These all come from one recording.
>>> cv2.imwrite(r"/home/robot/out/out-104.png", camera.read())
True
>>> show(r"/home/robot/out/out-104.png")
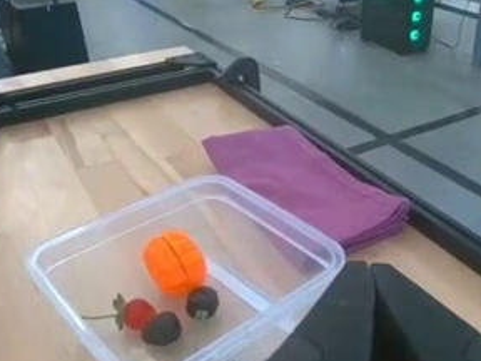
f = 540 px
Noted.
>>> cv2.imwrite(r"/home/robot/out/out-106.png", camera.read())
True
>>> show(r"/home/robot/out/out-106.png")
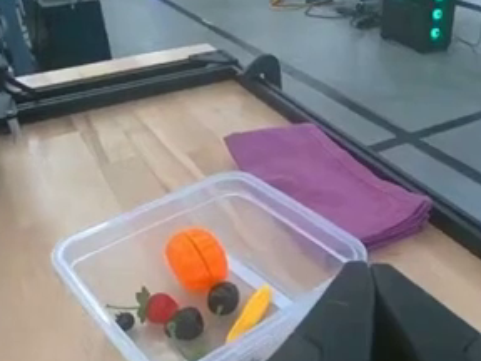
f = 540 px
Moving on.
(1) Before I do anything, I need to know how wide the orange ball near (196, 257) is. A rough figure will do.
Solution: roughly 4 cm
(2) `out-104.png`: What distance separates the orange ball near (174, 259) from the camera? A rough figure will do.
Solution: roughly 41 cm
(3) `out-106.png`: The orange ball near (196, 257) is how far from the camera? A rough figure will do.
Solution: roughly 41 cm
